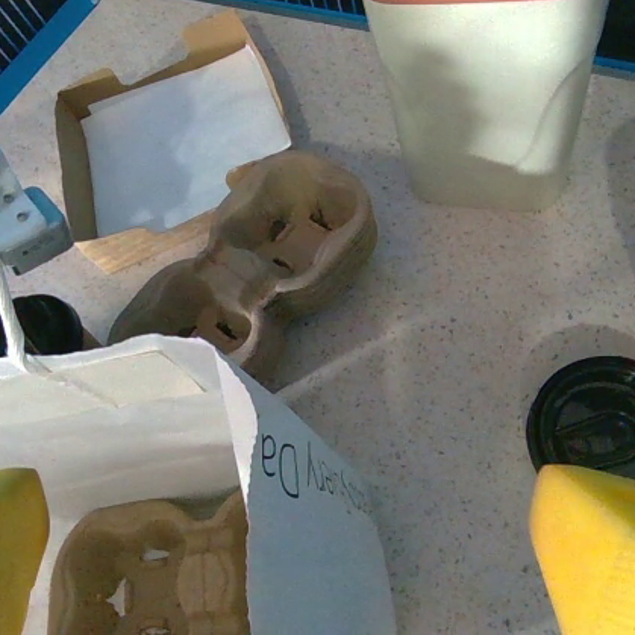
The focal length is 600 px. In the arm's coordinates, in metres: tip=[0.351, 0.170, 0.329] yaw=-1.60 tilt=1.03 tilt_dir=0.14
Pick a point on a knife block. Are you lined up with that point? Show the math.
Knife block: pixel (491, 46)
Spot straight below the gripper: (431, 597)
Offset right in the picture ≈ 0.080 m
Offset up in the picture ≈ 0.252 m
Picture right, in the arm's axes = (cos(yaw), sin(yaw)) = (cos(-1.60), sin(-1.60)) = (-0.029, -1.000)
Picture up, in the arm's axes = (-sin(yaw), cos(yaw)) = (1.000, -0.029)
Move = offset right × picture right + offset up × picture up = 0.080 × (-0.029, -1.000) + 0.252 × (1.000, -0.029) = (0.250, -0.087) m
Goal = tip + move = (0.351, 0.170) + (0.250, -0.087) = (0.601, 0.083) m
Distance to move = √(0.250² + (-0.087)²) = 0.265 m
Lined up (within 0.02 m)? 0.265 ≥ 0.02, so no
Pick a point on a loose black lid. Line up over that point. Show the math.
Loose black lid: pixel (617, 423)
Spot straight below the gripper: (431, 597)
Offset right in the picture ≈ 0.121 m
Offset up in the picture ≈ 0.086 m
Picture right, in the arm's axes = (cos(yaw), sin(yaw)) = (cos(-1.60), sin(-1.60)) = (-0.029, -1.000)
Picture up, in the arm's axes = (-sin(yaw), cos(yaw)) = (1.000, -0.029)
Move = offset right × picture right + offset up × picture up = 0.121 × (-0.029, -1.000) + 0.086 × (1.000, -0.029) = (0.082, -0.123) m
Goal = tip + move = (0.351, 0.170) + (0.082, -0.123) = (0.433, 0.047) m
Distance to move = √(0.082² + (-0.123)²) = 0.148 m
Already lined up (within 0.02 m)? 0.148 ≥ 0.02, so no
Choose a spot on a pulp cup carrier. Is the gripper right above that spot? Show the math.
Pulp cup carrier: pixel (147, 575)
Spot straight below the gripper: (431, 597)
Offset right in the picture ≈ -0.187 m
Offset up in the picture ≈ 0.017 m
Picture right, in the arm's axes = (cos(yaw), sin(yaw)) = (cos(-1.60), sin(-1.60)) = (-0.029, -1.000)
Picture up, in the arm's axes = (-sin(yaw), cos(yaw)) = (1.000, -0.029)
Move = offset right × picture right + offset up × picture up = -0.187 × (-0.029, -1.000) + 0.017 × (1.000, -0.029) = (0.022, 0.187) m
Goal = tip + move = (0.351, 0.170) + (0.022, 0.187) = (0.373, 0.357) m
Distance to move = √(0.022² + 0.187²) = 0.188 m
Lined up (within 0.02 m)? 0.188 ≥ 0.02, so no
